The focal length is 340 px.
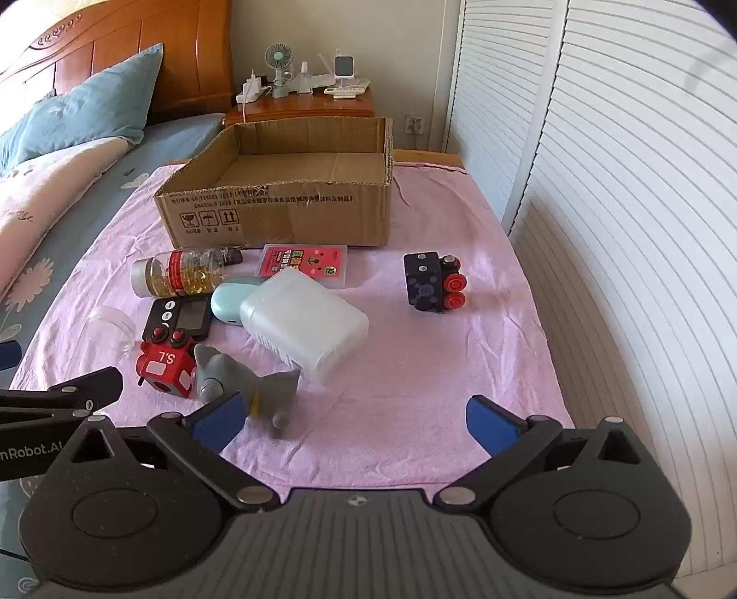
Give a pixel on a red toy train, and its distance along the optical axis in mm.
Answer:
(166,361), 234 mm

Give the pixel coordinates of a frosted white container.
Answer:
(304,325)

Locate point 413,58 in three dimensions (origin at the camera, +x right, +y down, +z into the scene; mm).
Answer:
(219, -1018, 1065)

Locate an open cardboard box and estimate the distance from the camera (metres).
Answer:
[281, 216], 0.327 metres

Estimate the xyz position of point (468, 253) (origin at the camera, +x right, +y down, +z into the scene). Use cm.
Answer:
(12.1, -6.9, 35.9)

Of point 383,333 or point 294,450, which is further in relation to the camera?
point 383,333

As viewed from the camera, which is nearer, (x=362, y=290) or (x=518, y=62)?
(x=362, y=290)

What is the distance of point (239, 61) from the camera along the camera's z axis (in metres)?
1.00

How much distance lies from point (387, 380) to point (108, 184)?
899mm

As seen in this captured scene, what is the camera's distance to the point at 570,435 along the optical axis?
0.249 ft

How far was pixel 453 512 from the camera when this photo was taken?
2.07 inches

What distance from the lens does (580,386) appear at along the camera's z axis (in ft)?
1.55

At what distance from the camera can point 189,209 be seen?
0.32 meters

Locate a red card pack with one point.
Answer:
(304, 265)

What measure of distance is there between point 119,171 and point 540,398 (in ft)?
3.48

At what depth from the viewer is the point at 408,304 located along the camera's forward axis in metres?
0.31

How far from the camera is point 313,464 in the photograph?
0.706ft

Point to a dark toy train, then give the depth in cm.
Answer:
(433, 283), 27.7 cm

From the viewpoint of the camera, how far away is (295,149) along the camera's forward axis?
1.644 feet

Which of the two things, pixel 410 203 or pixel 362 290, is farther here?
pixel 410 203

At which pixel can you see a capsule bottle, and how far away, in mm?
[179,274], 285 mm

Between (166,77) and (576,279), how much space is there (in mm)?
1393

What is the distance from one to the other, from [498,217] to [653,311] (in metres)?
0.62
